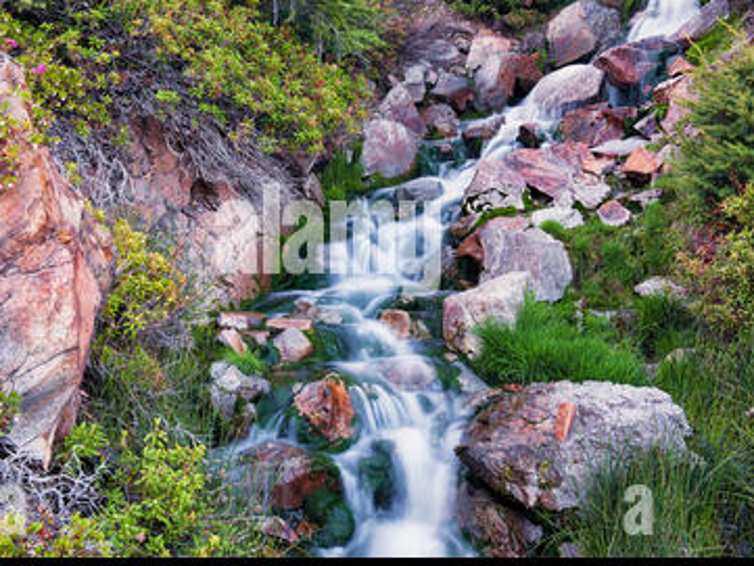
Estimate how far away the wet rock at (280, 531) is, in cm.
431.2
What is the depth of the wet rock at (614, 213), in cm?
735.2
